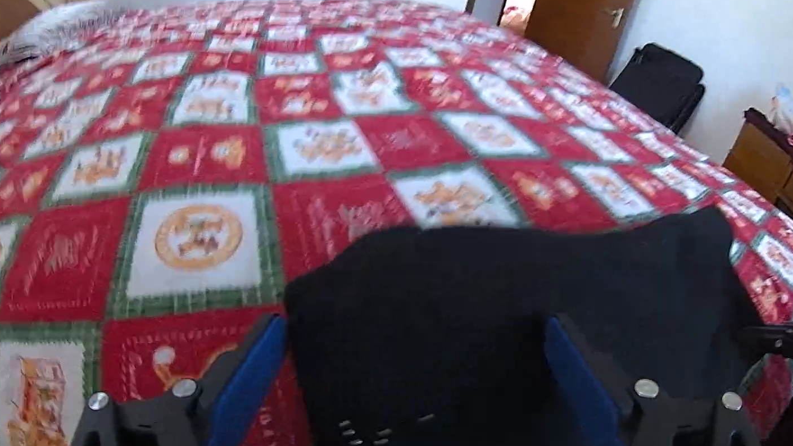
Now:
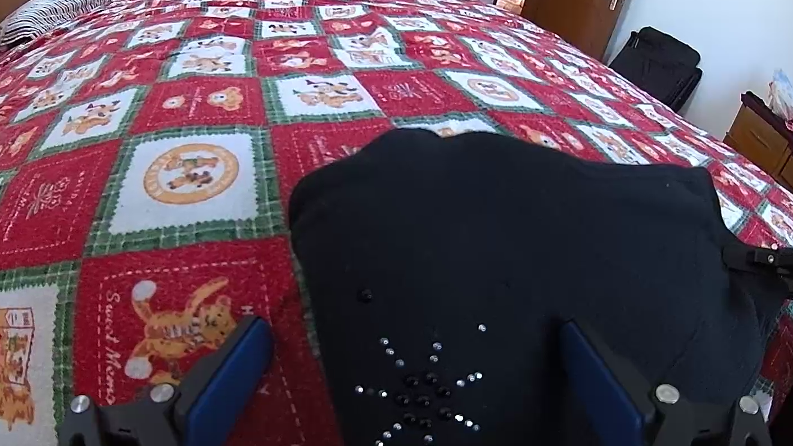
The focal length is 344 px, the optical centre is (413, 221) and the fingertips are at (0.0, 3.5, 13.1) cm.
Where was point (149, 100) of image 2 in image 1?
[155, 152]
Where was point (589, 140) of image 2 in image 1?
[583, 184]
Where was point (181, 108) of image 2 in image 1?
[186, 163]
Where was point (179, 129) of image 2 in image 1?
[184, 187]
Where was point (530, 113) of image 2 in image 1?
[525, 159]
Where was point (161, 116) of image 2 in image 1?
[167, 172]
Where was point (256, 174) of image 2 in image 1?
[259, 239]
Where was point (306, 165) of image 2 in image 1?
[305, 229]
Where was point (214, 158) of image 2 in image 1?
[219, 221]
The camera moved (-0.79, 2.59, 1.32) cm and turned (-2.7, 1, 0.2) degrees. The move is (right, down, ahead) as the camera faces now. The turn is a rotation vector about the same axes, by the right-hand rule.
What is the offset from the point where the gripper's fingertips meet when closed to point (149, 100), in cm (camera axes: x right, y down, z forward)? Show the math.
Match in image 1: (155, 152)
Lens distortion: too large to triangulate
Depth by eye ≈ 18.6 cm
Right of the camera ≈ -19.4 cm
Down from the camera ≈ -8.9 cm
Offset = (right, down, depth) − fingertips = (-19.4, -8.9, 18.6) − (0.0, 3.5, 13.1) = (-19.4, -12.4, 5.5) cm
Is that point where the fingertips would close? no
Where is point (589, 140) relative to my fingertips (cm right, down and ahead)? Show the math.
Match in image 1: (583, 184)
Lens distortion: too large to triangulate
Depth by eye ≈ 28.0 cm
Right of the camera ≈ 16.2 cm
Down from the camera ≈ -7.4 cm
Offset = (right, down, depth) − fingertips = (16.2, -7.4, 28.0) − (0.0, 3.5, 13.1) = (16.2, -10.9, 14.9) cm
Is that point where the fingertips would close? no
